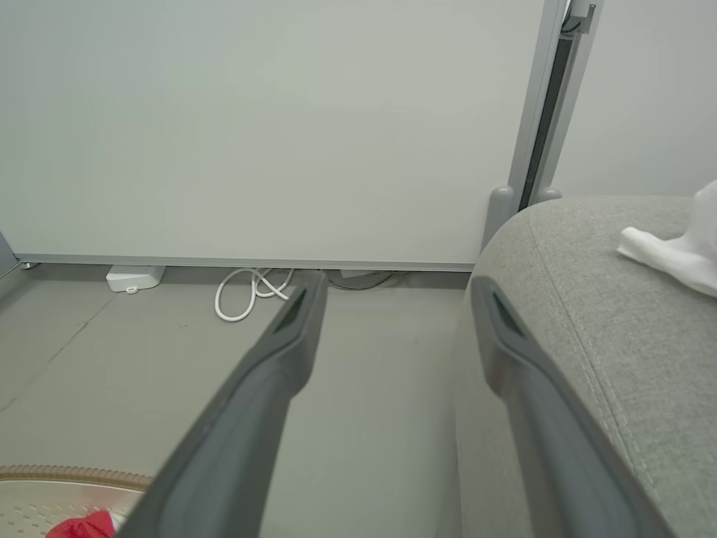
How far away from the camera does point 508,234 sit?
325 millimetres

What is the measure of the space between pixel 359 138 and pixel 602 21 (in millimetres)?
366

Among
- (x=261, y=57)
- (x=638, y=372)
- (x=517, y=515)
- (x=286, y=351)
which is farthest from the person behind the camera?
(x=261, y=57)

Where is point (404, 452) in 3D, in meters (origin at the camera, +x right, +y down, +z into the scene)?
(0.060, 0.245, 0.481)

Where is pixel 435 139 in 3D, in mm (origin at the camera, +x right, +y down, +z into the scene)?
(117, -200, 550)

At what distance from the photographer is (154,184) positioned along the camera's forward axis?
25.41 inches

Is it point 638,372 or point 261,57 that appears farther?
point 261,57

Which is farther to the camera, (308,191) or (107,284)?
(107,284)

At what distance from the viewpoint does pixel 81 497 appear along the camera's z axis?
1.121ft

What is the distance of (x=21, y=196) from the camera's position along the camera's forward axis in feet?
2.246

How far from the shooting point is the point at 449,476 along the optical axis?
452mm

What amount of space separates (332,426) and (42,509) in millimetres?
306

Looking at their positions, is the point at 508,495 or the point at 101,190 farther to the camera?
the point at 101,190

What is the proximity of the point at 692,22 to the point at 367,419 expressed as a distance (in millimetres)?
701

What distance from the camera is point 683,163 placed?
1.706ft

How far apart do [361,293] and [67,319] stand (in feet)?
1.785

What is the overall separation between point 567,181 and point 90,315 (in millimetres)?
889

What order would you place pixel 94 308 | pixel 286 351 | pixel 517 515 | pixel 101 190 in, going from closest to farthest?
pixel 286 351, pixel 517 515, pixel 101 190, pixel 94 308

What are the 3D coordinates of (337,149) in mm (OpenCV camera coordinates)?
(-34, -187, 577)

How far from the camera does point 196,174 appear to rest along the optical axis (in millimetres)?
628

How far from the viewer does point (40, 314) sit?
2.406 feet

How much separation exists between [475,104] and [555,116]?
0.124 m

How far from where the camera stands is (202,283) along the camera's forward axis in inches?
31.10
